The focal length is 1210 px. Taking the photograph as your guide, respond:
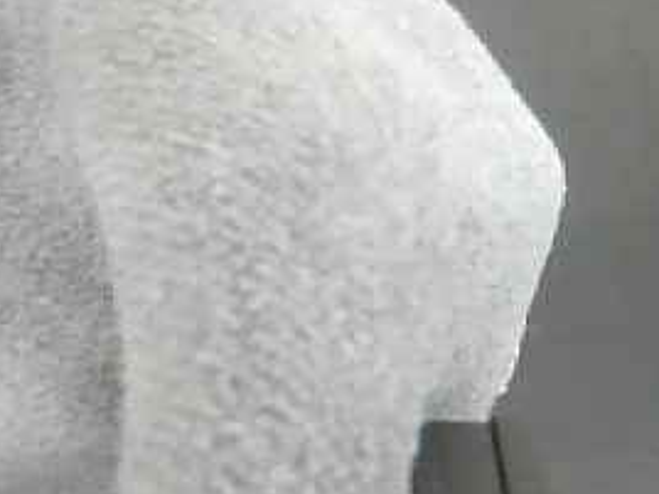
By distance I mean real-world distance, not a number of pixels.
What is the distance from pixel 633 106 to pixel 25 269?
27.7 cm

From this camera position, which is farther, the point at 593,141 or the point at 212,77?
the point at 593,141

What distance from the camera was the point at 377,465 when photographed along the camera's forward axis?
0.09 m

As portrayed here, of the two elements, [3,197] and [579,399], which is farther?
[579,399]

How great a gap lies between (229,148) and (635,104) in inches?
11.59

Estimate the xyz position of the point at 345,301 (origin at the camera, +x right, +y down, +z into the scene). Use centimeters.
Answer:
(0.1, 0.4, 9.4)

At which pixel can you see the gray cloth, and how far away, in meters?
[229, 219], 0.095 meters

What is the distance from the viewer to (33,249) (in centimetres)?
12.6

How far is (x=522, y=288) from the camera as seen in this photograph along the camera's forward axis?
0.13 m

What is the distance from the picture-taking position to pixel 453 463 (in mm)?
97

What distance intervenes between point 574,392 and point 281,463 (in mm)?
263

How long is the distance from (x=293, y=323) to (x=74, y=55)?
0.113ft

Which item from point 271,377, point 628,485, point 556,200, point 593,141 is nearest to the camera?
point 271,377

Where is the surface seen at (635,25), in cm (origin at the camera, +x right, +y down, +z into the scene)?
(9.7, -7.0, 38.1)

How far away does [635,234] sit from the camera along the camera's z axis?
35.6 cm

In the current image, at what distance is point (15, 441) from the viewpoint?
13.5 cm

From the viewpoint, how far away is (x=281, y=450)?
0.279 feet

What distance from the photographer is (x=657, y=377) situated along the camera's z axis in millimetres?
343
